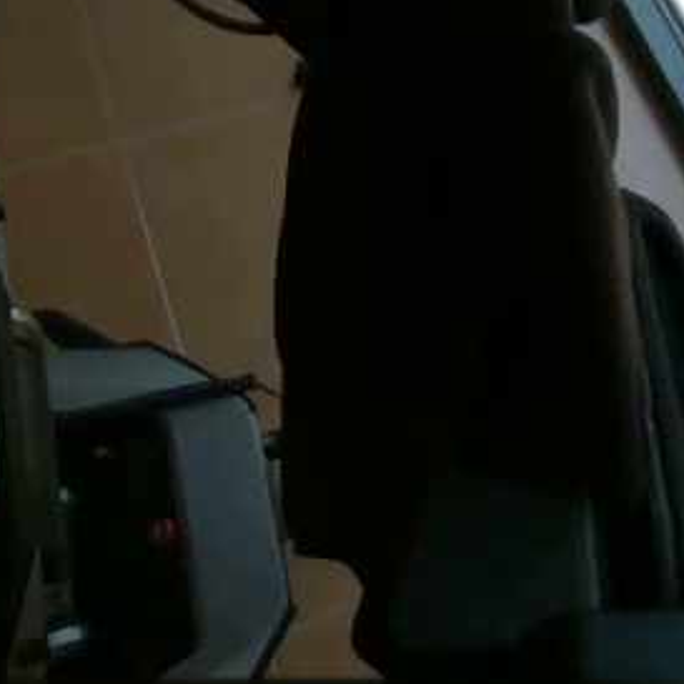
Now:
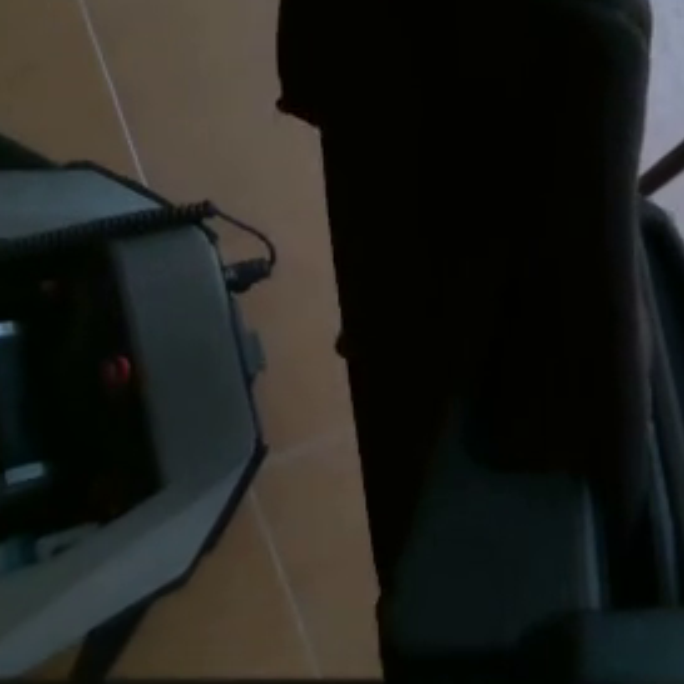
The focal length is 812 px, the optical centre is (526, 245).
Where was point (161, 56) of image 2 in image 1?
[206, 248]
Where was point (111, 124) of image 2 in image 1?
[158, 308]
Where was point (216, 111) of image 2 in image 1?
[253, 296]
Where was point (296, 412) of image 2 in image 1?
[318, 580]
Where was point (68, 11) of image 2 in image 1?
[127, 210]
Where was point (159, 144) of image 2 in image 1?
[200, 325]
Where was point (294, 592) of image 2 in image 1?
out of view
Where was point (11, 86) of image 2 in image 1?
[72, 276]
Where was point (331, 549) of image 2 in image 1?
out of view
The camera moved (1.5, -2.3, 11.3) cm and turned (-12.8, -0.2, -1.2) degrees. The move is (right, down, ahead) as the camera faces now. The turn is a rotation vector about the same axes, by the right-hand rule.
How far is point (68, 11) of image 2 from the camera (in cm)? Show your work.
Same point in image 1: (127, 210)
Lens distortion: too large to triangulate
Estimated depth: about 108.5 cm
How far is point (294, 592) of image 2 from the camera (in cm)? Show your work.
Same point in image 1: out of view, so can't triangulate
Estimated depth: about 103.5 cm
